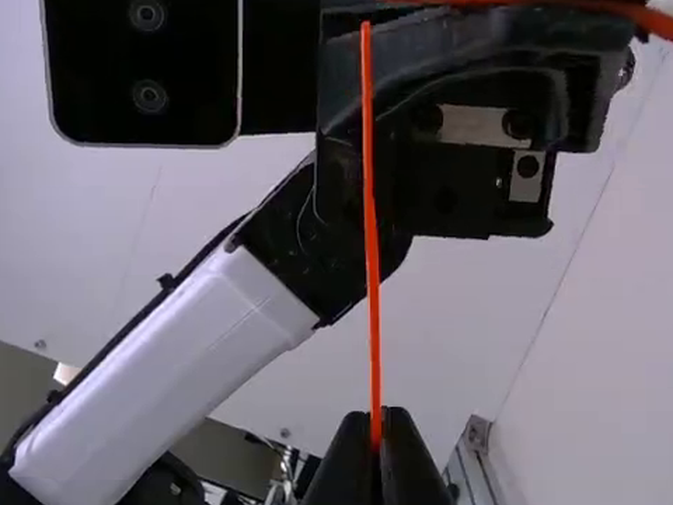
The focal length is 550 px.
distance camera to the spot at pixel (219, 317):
25.3 centimeters
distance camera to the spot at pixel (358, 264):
22.7 centimeters
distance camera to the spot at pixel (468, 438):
84.0 centimeters
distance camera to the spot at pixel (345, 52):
11.1 centimeters
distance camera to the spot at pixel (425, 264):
80.7 centimeters
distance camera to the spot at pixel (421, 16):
7.8 centimeters
